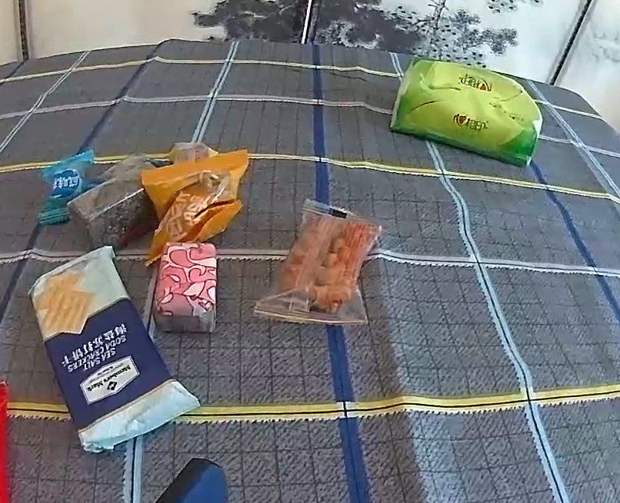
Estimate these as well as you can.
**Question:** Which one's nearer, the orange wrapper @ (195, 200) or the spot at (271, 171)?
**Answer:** the orange wrapper @ (195, 200)

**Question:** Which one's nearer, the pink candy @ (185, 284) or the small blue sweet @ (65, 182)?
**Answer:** the pink candy

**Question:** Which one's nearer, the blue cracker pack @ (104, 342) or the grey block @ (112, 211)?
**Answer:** the blue cracker pack

